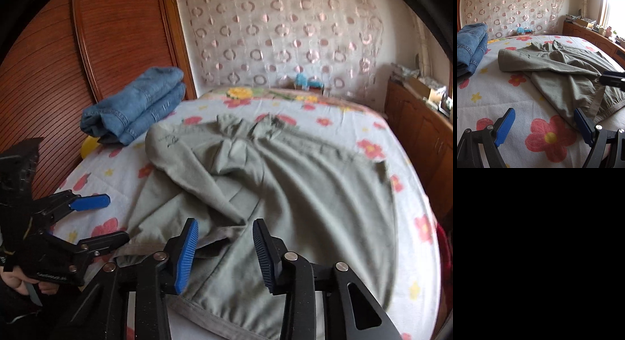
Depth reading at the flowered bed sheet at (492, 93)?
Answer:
139 mm
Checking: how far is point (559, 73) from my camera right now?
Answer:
174 mm
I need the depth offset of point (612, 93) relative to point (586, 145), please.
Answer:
63 mm
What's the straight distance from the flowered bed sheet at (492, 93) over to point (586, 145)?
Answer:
169 mm
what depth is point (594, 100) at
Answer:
122 mm
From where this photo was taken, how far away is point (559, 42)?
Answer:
325 mm
